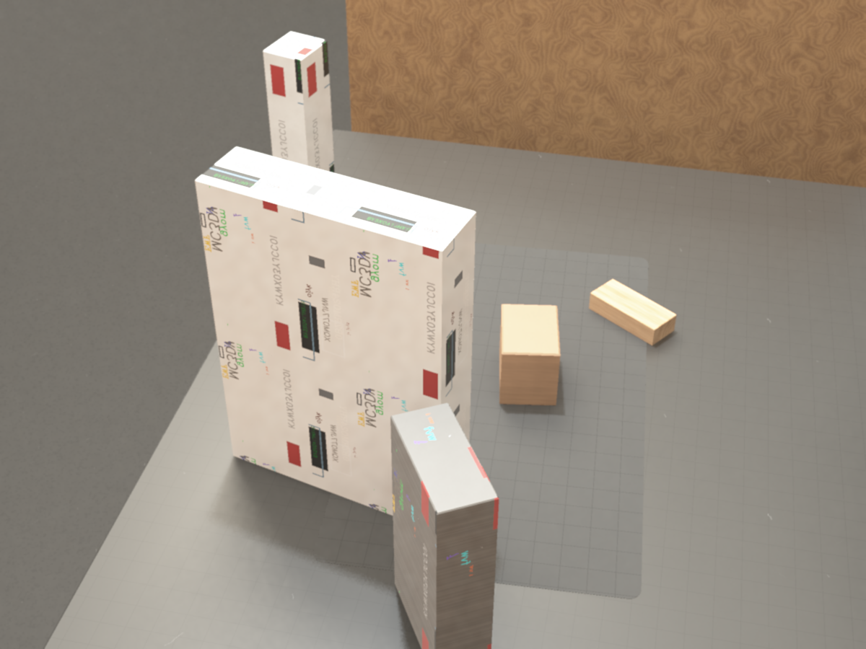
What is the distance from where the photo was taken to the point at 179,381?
78.75 inches

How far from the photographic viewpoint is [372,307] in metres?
0.829

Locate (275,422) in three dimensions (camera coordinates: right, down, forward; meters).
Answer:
(-0.123, 0.076, 0.951)

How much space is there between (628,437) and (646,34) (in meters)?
0.571

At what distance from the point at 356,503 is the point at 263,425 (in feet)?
0.314

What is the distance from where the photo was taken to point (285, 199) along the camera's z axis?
0.818 metres

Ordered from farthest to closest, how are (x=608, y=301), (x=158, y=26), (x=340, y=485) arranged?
(x=158, y=26) → (x=608, y=301) → (x=340, y=485)

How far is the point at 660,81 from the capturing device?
1424mm

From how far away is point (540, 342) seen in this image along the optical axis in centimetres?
102.7

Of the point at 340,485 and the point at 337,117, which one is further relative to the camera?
the point at 337,117

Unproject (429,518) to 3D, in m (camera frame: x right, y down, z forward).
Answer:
(-0.002, 0.119, 0.748)

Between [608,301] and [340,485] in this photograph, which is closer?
[340,485]

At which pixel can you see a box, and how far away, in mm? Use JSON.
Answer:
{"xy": [333, 316], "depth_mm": 852}

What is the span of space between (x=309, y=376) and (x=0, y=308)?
1.422m

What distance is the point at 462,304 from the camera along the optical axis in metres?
0.835

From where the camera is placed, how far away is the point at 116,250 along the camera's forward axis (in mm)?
2292

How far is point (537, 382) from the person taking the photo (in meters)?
1.035

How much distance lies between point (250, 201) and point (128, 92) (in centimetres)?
208.8
